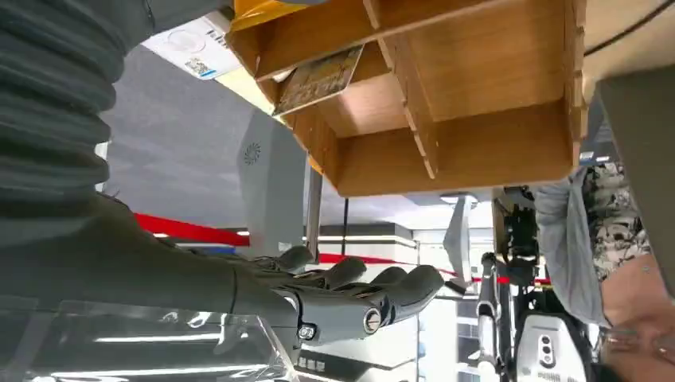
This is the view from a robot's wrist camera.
direct distance the card near (321,77)–point (371,100) (mm)	97
the card near (321,77) or the box near (446,152) farther away	box
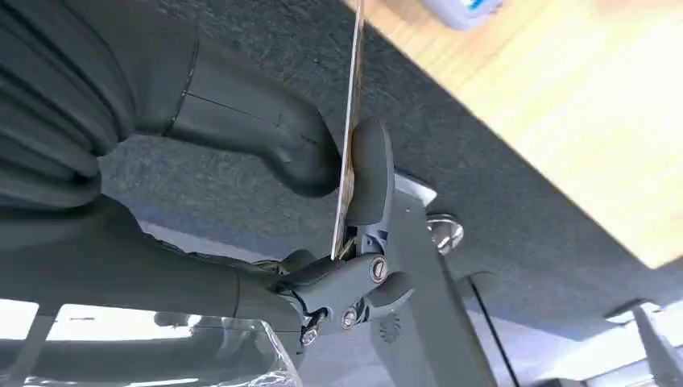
direct distance point (194,172)–point (304,243) (mm)	586
point (504,276) or point (423,53) farther away	point (504,276)
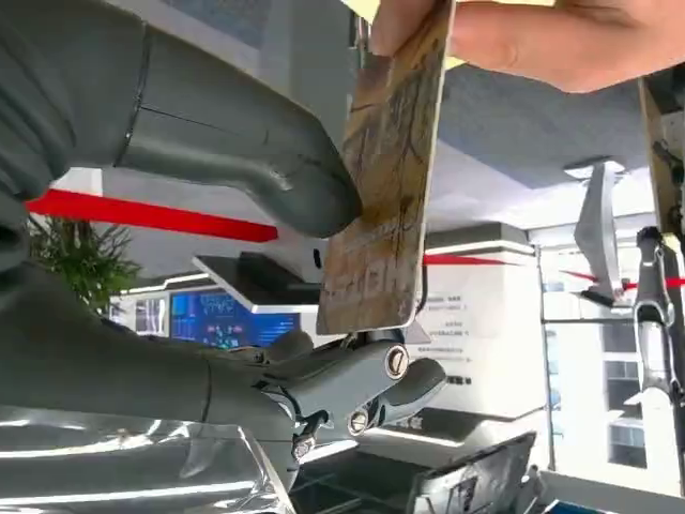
direct distance point (584,109)–point (484,123) (mm)	554
point (628,117) or point (661,336) farther away	point (628,117)
